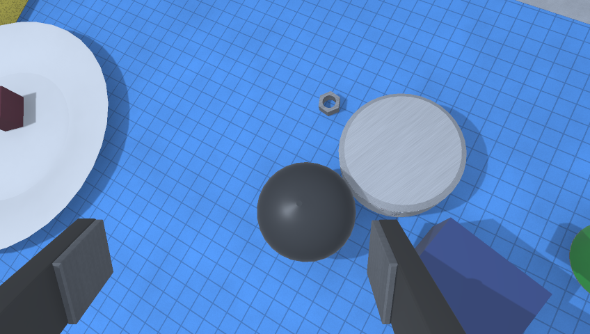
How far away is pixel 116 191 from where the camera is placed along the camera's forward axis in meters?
0.32

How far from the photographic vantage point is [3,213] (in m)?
0.32

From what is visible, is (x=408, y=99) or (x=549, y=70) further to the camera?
(x=549, y=70)

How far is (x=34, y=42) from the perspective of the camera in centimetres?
35.6

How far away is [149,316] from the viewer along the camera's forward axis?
11.27 inches

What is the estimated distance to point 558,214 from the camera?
0.26 meters

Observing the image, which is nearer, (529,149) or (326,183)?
(326,183)

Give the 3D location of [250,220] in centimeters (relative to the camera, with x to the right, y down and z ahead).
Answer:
(-3.4, 4.2, 29.4)

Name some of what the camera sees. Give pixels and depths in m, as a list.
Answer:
- plate (50, 124): 0.340 m
- nut (329, 97): 0.305 m
- can (401, 154): 0.253 m
- ball (306, 211): 0.222 m
- block (479, 282): 0.209 m

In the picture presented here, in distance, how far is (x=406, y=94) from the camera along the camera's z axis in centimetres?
26.6

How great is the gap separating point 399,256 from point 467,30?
0.898 ft

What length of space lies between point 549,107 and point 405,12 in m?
0.14

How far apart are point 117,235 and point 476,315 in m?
0.27

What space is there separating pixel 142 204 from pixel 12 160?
0.14 metres

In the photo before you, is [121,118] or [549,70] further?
[121,118]

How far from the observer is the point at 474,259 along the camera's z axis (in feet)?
0.70

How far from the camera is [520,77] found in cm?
29.0

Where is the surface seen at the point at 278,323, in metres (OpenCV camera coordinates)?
(-0.012, 0.113, 0.271)
